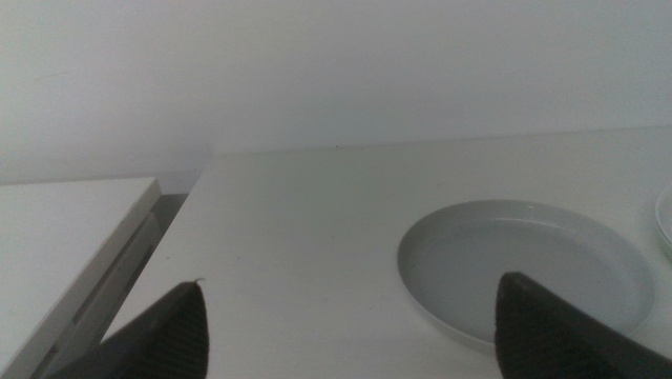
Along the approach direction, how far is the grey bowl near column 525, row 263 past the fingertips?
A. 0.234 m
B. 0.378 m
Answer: A.
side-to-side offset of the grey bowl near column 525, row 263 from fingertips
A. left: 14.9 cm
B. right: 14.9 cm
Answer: B.
